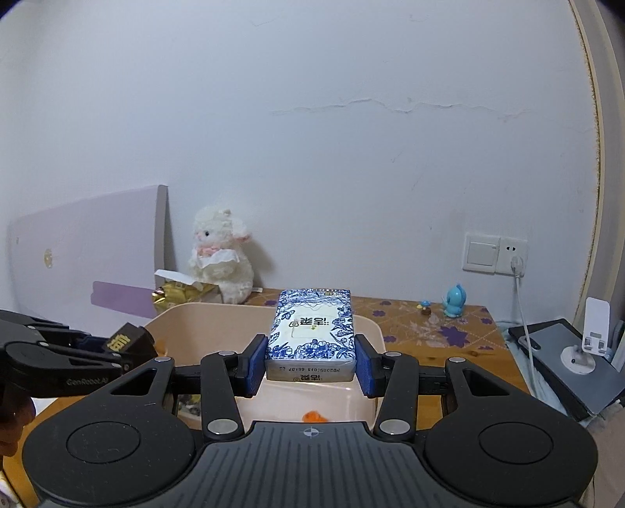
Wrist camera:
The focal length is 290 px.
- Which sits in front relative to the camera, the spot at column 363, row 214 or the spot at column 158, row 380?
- the spot at column 158, row 380
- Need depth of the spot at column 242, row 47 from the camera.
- 55.8 cm
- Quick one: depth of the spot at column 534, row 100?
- 43.5 cm
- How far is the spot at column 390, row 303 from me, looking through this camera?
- 66.3 cm
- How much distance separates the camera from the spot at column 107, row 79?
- 66.1 cm
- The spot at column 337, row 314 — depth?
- 15.0 cm
